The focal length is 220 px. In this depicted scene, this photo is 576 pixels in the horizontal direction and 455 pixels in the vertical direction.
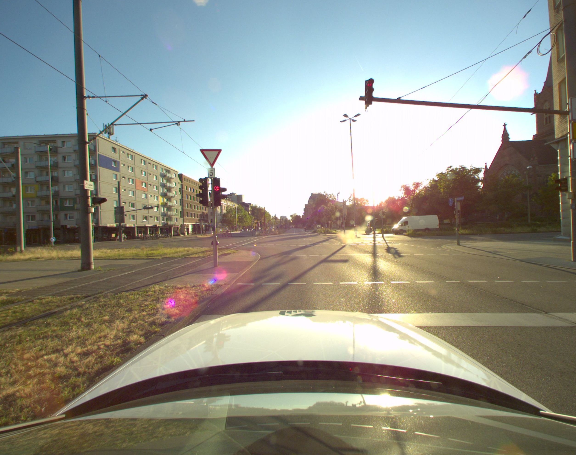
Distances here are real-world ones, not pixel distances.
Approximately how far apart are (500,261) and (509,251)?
3.68 metres

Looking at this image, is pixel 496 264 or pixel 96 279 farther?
pixel 496 264

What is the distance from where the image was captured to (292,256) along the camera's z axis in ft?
38.3

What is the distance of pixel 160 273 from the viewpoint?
816 cm

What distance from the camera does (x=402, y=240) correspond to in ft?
66.8

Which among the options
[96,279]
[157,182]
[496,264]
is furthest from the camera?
[157,182]

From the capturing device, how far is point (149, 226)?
5862cm

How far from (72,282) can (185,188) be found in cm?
7790

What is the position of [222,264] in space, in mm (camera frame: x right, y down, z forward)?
(-2735, 1540, 9412)

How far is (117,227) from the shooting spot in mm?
44493

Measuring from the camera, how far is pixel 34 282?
23.8 feet

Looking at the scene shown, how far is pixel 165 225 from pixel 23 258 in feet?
180

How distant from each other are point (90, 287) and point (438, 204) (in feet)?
210

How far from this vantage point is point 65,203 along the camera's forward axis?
44887mm

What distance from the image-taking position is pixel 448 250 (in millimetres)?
13065

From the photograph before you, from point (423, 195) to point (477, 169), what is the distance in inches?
1030

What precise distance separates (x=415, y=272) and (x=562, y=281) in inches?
133

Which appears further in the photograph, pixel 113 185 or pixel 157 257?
pixel 113 185

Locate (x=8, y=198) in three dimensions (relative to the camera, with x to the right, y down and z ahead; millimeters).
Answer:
(-53375, -5411, 44106)

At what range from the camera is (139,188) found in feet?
182

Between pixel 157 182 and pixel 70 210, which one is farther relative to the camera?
pixel 157 182

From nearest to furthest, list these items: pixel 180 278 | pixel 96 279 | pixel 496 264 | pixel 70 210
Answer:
pixel 180 278 < pixel 96 279 < pixel 496 264 < pixel 70 210

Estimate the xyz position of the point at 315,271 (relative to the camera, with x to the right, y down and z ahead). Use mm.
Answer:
(945, 1473, 7491)
